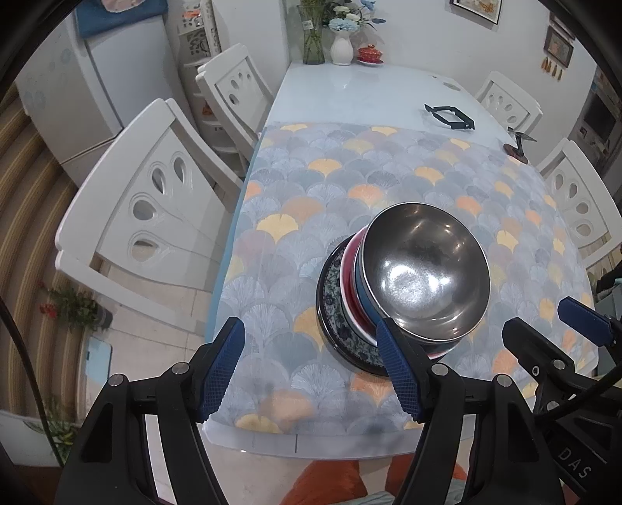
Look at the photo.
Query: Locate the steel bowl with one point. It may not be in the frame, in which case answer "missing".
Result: <426, 272>
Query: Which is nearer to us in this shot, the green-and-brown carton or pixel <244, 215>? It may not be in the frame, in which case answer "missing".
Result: missing
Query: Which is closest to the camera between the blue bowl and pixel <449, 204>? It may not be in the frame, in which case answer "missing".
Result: the blue bowl
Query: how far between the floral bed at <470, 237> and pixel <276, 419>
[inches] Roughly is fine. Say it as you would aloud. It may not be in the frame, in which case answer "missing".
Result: missing
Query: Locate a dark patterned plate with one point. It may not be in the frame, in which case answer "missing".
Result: <331, 307>
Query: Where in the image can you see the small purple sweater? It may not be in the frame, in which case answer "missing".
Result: missing
